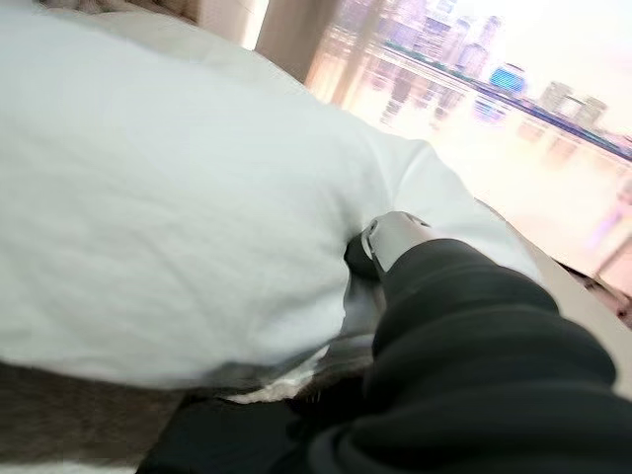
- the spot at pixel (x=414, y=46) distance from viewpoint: 7.6 feet
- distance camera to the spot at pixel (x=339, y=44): 8.1 feet
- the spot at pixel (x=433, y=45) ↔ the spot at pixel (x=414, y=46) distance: 0.4 feet
